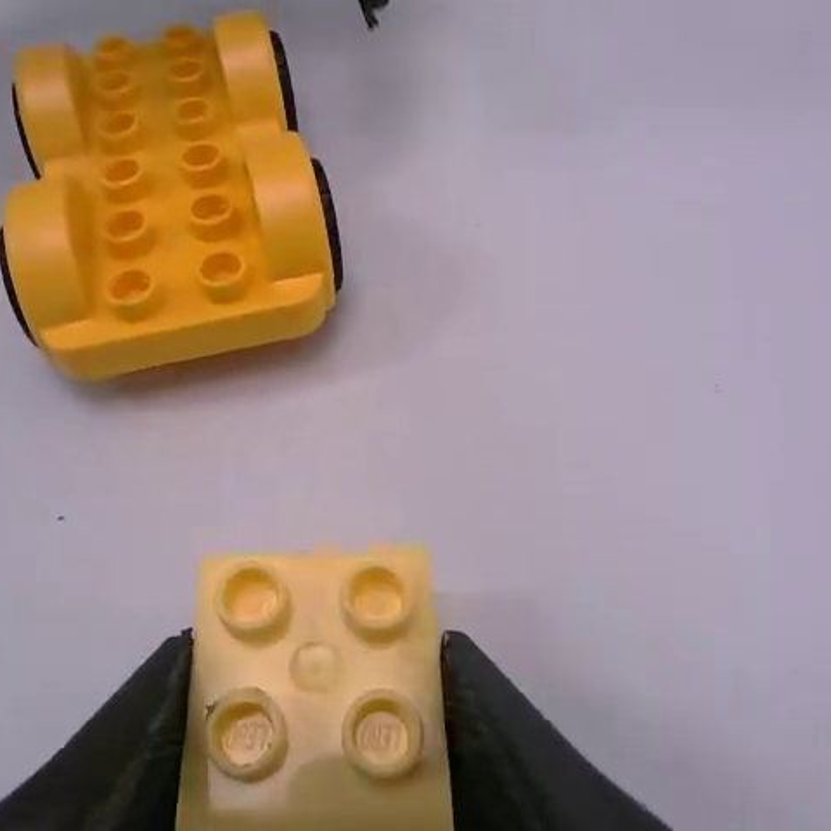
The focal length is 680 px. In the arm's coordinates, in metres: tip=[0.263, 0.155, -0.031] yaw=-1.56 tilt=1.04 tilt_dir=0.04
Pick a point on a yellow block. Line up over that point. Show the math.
Yellow block: at (314, 665)
Going straight down, the gripper lands at: (320, 672)
Offset right in the picture ≈ -0.001 m
Offset up in the picture ≈ -0.002 m
Picture right, in the arm's axes = (cos(yaw), sin(yaw)) = (cos(-1.56), sin(-1.56)) = (0.011, -1.000)
Picture up, in the arm's axes = (-sin(yaw), cos(yaw)) = (1.000, 0.011)
Move = offset right × picture right + offset up × picture up = -0.001 × (0.011, -1.000) + (-0.002) × (1.000, 0.011) = (-0.002, 0.001) m
New position = tip + move = (0.263, 0.155) + (-0.002, 0.001) = (0.261, 0.156) m
Length of the move = √((-0.002)² + 0.001²) = 0.002 m
Lined up to begin with (within 0.02 m)? 0.002 < 0.02, so yes
